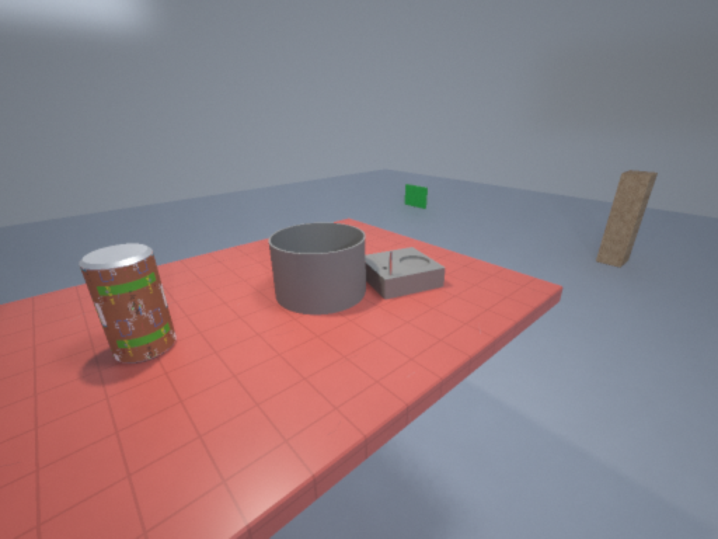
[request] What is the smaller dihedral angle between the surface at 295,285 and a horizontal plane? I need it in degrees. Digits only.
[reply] 90
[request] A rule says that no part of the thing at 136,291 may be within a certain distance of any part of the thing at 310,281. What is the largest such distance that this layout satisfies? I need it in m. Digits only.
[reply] 0.138
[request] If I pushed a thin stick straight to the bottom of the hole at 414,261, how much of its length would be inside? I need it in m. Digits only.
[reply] 0.006
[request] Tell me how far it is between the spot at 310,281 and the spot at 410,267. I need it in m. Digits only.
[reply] 0.166
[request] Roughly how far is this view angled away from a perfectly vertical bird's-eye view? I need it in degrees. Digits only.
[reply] 66
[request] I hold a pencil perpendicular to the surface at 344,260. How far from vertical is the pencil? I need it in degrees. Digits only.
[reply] 90
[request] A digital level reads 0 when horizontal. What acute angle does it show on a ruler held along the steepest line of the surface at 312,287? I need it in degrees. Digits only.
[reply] 90
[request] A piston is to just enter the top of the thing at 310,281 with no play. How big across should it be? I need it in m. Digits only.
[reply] 0.135
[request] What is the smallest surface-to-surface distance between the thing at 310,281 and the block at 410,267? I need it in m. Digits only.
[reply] 0.009
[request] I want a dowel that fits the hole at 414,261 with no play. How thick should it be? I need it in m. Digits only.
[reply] 0.049
